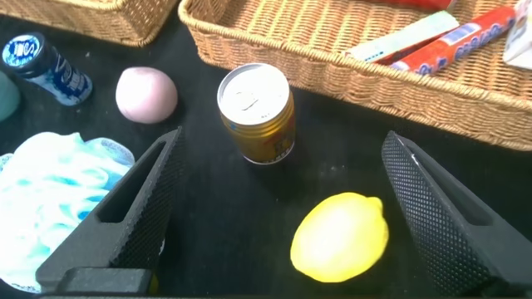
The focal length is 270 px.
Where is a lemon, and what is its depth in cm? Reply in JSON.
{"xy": [341, 237], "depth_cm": 20.6}
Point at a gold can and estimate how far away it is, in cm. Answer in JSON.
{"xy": [255, 98], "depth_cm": 22.1}
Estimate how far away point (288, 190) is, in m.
0.278
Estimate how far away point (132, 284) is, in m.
0.061
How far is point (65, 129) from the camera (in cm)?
34.4
